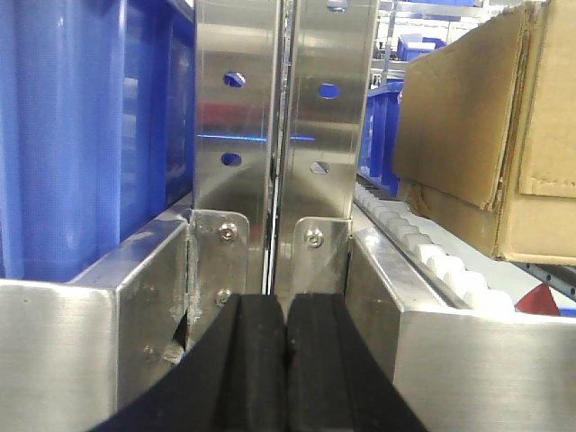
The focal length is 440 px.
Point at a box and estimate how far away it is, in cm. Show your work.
Location: (484, 157)
Edges: (485, 23), (485, 252)
Span in pixels = 252 - 23 = 229 px
Actual span ≈ 18.7 cm
Distance from the camera = focal length * actual span / span in pixels = 440 * 18.7 / 229 = 35.9 cm
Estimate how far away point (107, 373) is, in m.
0.158
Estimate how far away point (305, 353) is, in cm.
8.2
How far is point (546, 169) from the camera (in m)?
0.313
